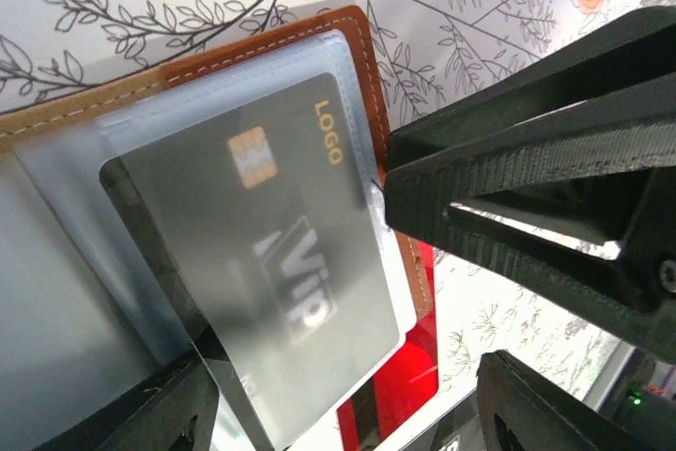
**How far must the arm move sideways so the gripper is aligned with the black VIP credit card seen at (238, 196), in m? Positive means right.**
-0.025

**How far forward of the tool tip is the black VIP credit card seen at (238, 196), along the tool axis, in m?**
0.012

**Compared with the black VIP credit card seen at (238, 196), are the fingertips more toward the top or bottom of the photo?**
bottom

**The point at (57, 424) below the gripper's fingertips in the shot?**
yes

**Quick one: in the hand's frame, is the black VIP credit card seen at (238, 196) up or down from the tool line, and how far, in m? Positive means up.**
0.039

